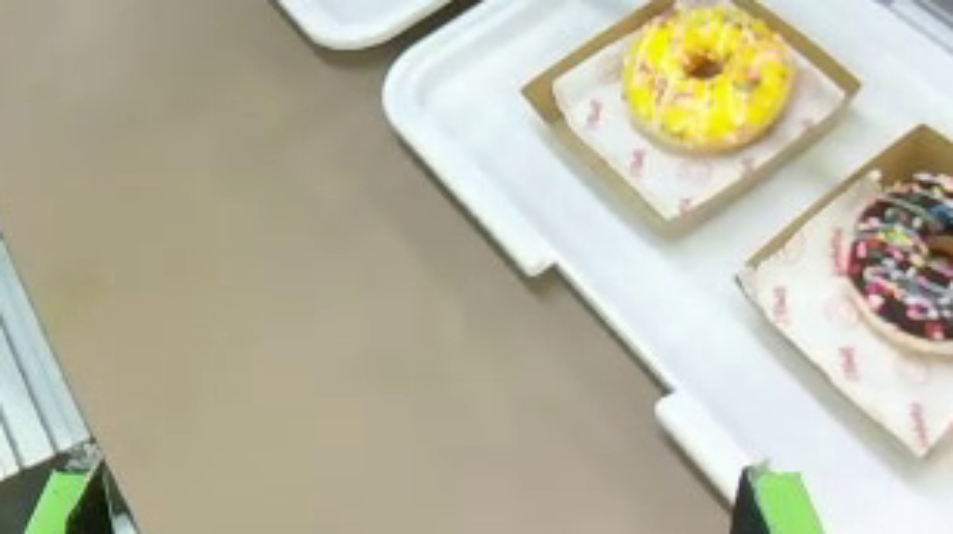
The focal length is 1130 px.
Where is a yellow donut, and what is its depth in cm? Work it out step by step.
Position in the image: (706, 69)
Edges: (625, 79), (790, 79)
Size in pixels = 790 - 625 = 165 px
Physical size ≈ 9.2 cm
Depth = focal length * physical size / size in pixels = 1130 * 9.2 / 165 = 63.0 cm
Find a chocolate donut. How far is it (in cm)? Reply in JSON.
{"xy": [945, 256], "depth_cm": 48.2}
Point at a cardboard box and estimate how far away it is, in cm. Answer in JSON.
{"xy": [712, 181], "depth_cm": 57.9}
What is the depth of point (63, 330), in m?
0.655
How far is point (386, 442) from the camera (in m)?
0.556
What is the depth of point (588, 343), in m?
0.557
